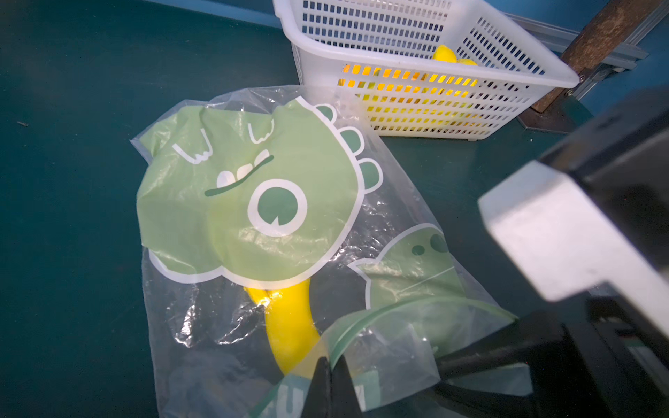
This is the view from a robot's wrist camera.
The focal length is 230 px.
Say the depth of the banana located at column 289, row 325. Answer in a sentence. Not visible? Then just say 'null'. The distance between the lens and the banana located at column 289, row 325 is 16.2 centimeters.
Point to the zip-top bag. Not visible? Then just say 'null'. column 253, row 203
